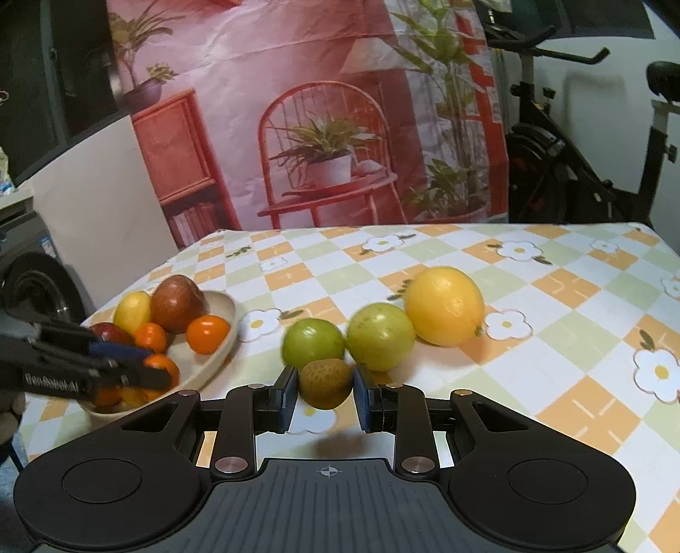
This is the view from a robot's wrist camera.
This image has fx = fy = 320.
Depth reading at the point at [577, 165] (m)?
0.770

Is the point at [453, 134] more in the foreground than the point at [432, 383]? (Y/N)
N.

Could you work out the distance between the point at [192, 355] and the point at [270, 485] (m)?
0.261

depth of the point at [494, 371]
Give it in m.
0.186

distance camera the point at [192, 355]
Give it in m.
0.283

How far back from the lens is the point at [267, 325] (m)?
0.308

